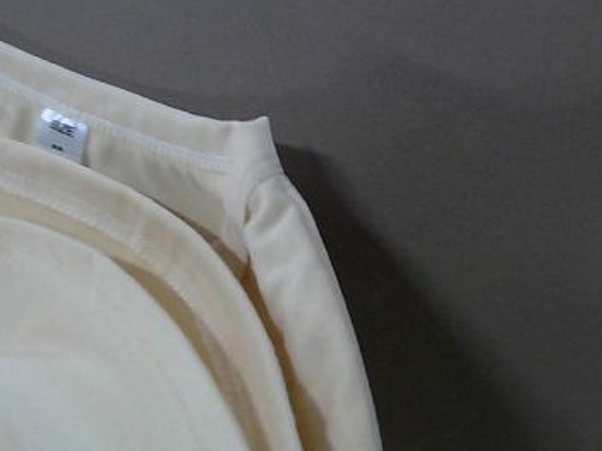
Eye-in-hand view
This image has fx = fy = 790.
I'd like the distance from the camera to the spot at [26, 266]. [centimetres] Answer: 25.7 cm
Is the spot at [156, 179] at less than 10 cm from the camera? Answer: no
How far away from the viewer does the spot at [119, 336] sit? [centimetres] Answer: 23.7 cm
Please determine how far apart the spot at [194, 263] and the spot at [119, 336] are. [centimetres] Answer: 3.3 cm
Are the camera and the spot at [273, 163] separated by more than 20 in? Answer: no
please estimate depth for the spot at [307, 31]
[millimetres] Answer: 243 mm
